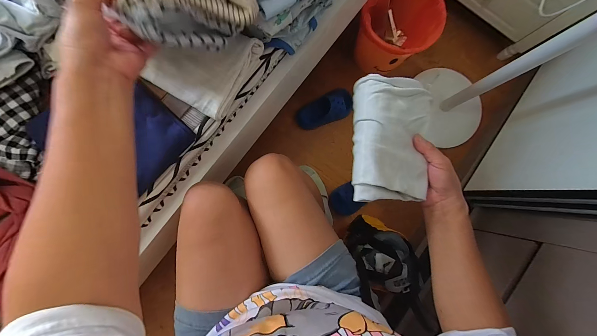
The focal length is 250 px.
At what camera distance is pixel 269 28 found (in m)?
0.380

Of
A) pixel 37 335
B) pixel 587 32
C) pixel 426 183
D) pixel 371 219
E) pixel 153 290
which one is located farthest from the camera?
pixel 371 219

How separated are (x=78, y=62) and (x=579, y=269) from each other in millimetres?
873

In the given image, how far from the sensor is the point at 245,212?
0.461m

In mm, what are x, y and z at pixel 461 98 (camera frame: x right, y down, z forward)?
(545, -232, 839)

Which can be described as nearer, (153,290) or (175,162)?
(175,162)

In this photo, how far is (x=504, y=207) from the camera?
0.663 metres

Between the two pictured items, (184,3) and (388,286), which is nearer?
(184,3)

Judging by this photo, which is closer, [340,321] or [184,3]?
[340,321]

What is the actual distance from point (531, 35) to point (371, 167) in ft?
2.962

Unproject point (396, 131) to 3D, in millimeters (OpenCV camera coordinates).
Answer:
(137, -51, 352)

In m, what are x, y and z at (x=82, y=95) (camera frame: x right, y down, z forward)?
(-0.199, -0.067, 0.231)

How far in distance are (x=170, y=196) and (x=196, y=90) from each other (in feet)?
0.652

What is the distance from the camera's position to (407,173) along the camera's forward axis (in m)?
0.357

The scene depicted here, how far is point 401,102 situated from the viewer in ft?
1.183

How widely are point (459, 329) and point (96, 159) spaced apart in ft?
1.572

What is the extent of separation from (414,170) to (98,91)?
38.8 centimetres

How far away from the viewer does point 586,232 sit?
50.7 cm

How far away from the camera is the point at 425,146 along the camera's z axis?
0.364m

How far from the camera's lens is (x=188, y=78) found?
40.7 cm

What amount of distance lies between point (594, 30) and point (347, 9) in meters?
0.462

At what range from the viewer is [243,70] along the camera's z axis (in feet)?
1.344

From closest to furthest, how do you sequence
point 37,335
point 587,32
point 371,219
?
1. point 37,335
2. point 587,32
3. point 371,219
